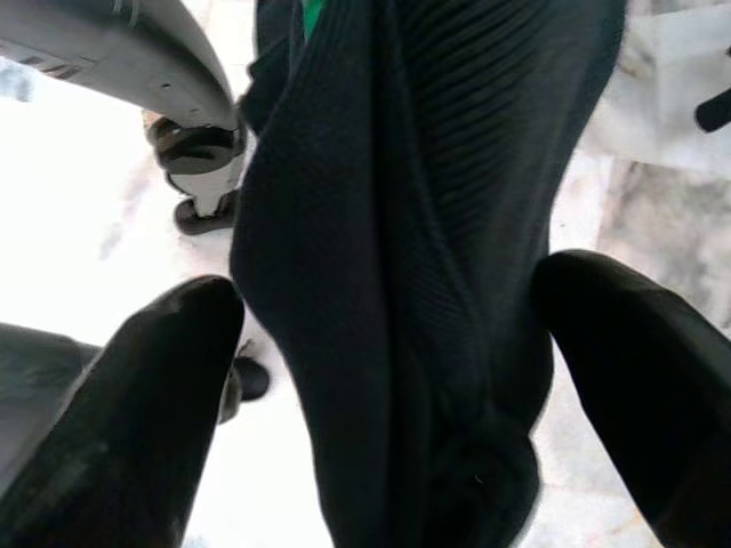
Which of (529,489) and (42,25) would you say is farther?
(42,25)

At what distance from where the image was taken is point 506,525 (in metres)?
0.08

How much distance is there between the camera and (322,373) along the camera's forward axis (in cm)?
7.8

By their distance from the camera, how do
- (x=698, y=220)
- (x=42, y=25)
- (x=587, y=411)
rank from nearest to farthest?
(x=587, y=411), (x=42, y=25), (x=698, y=220)

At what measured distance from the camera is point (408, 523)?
0.08 metres

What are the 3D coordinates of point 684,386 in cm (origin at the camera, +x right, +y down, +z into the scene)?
(4.2, 1.6, 6.1)

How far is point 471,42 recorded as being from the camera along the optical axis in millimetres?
61

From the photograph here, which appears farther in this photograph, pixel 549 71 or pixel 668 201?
pixel 668 201

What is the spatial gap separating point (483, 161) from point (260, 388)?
0.69 meters

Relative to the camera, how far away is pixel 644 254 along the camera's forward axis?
2.623ft

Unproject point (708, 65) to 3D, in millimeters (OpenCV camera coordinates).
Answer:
(663, -399, 889)

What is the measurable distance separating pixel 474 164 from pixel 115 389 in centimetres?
5.8

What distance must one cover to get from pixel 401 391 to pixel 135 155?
2.705 feet

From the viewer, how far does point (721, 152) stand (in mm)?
854

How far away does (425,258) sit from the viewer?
6.9 cm

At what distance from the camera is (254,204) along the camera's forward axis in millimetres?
70

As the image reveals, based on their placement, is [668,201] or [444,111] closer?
[444,111]

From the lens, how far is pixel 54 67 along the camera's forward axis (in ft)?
0.89

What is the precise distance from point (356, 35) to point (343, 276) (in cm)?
3.4

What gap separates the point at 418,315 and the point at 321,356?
1.8 centimetres

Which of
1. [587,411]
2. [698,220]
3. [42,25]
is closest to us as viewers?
[587,411]

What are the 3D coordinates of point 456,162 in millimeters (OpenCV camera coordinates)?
(13, -15, 65)

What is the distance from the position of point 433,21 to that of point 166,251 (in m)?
0.75
